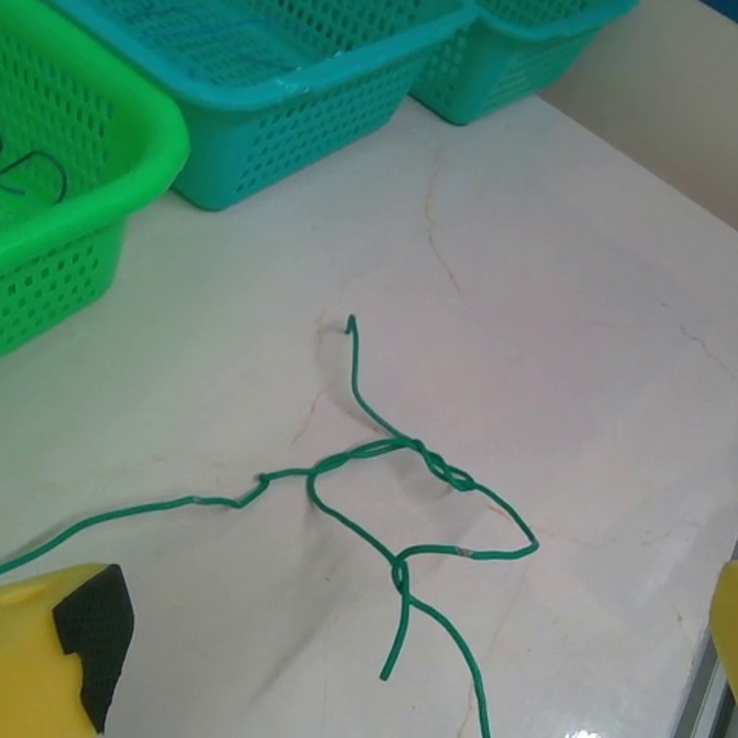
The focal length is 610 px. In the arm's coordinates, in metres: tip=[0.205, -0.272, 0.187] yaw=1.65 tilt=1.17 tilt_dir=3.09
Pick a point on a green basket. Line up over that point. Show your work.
Green basket: at (45, 139)
Spot straight below the gripper: below the image
Gap right in the image: about -0.162 m
Gap up in the image: about 0.256 m
Image right, in the arm's axes = (cos(yaw), sin(yaw)) = (cos(1.65), sin(1.65)) = (-0.079, 0.997)
Image up, in the arm's axes = (-sin(yaw), cos(yaw)) = (-0.997, -0.079)
Move = gap right * image right + gap up * image up = -0.162 * (-0.079, 0.997) + 0.256 * (-0.997, -0.079) = (-0.242, -0.182) m
New position = tip + move = (0.205, -0.272) + (-0.242, -0.182) = (-0.037, -0.454) m
Length of the move = sqrt((-0.242)^2 + (-0.182)^2) = 0.303 m
Lined up before the move (within 0.02 m)? 0.303 >= 0.02, so no
